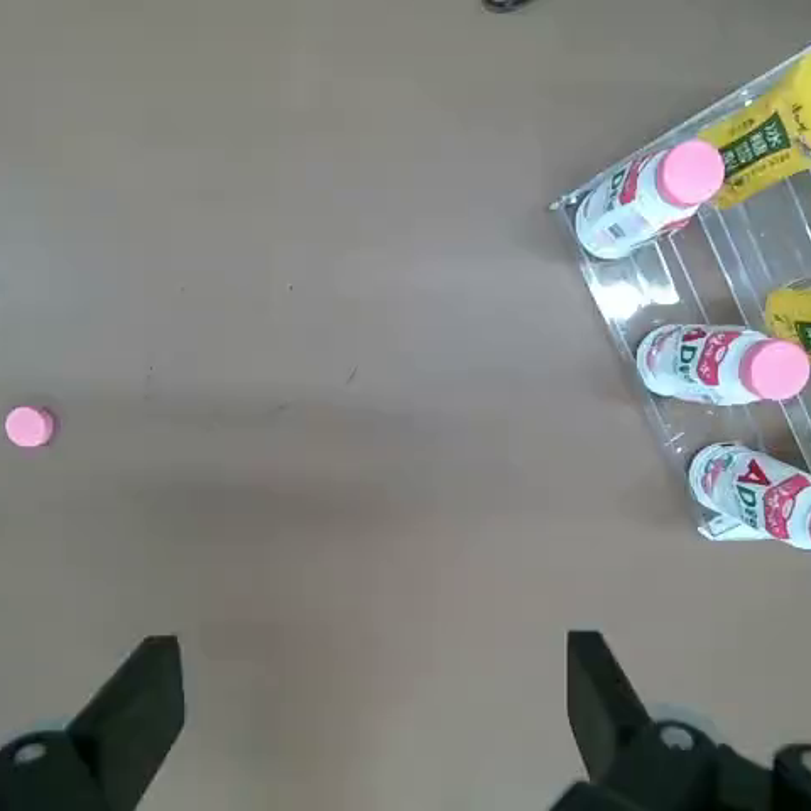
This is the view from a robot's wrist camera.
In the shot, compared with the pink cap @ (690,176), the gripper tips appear lower.
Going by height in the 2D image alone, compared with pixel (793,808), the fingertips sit higher.
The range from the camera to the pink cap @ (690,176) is 15.8 inches.
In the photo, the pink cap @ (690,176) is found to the right of the gripper.
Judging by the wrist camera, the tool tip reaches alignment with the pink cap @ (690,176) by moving up.
